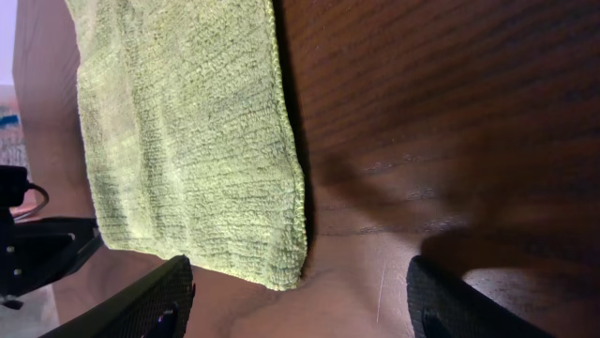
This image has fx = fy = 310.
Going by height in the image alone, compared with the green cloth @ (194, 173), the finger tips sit lower.
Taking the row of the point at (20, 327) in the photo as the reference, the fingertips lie above it.
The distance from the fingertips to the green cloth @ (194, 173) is 4 in.
